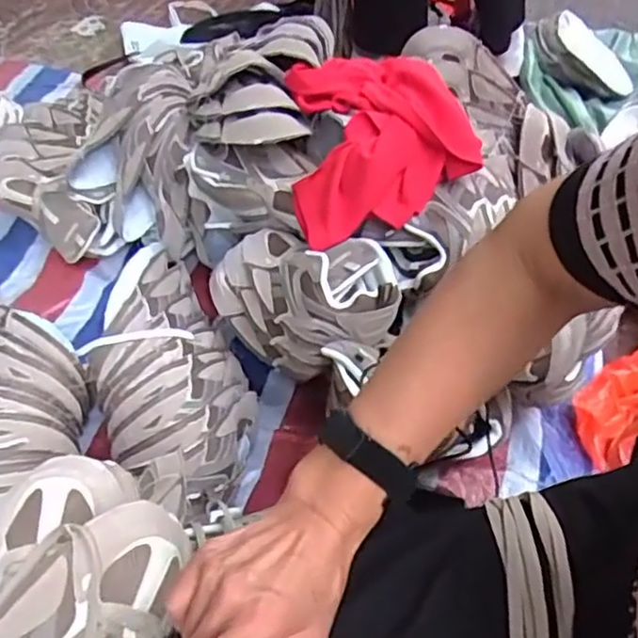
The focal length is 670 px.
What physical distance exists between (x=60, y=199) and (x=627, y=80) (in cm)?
117.8

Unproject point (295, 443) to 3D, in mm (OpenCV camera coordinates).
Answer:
(-32, 167, 904)

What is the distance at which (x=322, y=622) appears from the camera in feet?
1.282

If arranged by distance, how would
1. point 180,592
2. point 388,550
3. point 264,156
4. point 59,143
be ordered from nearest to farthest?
1. point 180,592
2. point 388,550
3. point 264,156
4. point 59,143

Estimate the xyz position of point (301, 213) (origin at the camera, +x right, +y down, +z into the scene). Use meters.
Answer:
(-0.021, -0.126, 0.804)

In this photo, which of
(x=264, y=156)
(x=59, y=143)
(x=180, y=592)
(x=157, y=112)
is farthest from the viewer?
(x=59, y=143)

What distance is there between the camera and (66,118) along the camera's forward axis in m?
1.111

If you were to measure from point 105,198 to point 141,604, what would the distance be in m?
0.707

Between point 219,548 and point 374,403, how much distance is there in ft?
0.413

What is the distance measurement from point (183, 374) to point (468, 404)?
45.4 centimetres

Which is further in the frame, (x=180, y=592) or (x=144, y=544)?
(x=144, y=544)

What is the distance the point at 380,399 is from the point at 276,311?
39.6 cm

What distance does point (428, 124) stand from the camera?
784 millimetres

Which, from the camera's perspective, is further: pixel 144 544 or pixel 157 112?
pixel 157 112

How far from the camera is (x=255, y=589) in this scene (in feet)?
1.219

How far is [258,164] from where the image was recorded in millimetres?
830

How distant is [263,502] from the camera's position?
2.847ft

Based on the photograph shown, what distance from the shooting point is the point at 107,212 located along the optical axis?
1058 mm

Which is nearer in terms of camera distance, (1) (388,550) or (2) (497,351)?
(2) (497,351)

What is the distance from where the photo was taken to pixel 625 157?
330 mm

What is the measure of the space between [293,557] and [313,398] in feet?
1.772

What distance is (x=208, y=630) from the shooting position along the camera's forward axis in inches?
14.66

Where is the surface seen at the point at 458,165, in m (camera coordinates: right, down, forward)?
(0.164, -0.180, 0.790)
